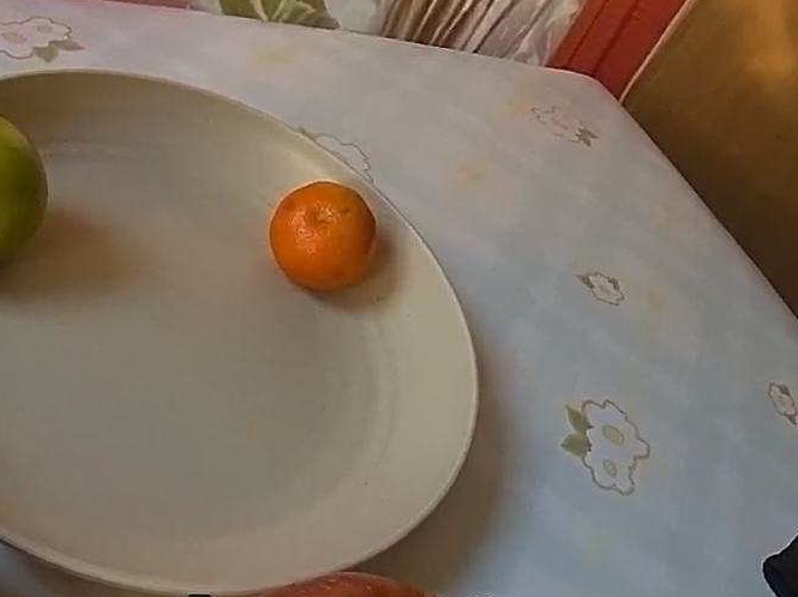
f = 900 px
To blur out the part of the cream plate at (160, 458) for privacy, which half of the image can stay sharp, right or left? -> right
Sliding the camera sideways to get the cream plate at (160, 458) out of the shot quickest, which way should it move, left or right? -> right
